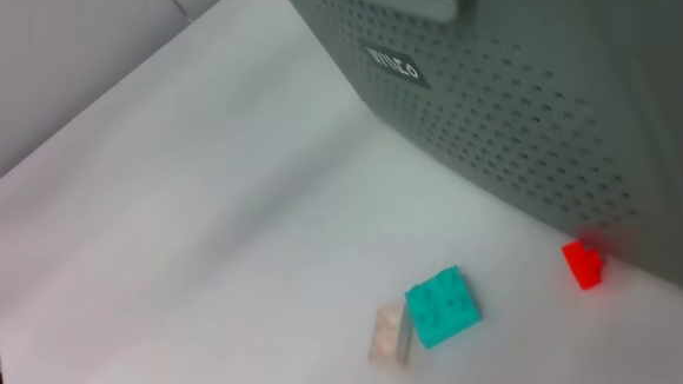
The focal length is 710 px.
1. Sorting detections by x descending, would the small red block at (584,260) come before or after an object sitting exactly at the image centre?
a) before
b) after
a) before
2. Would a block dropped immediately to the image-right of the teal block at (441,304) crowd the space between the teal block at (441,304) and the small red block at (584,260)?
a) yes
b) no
a) yes
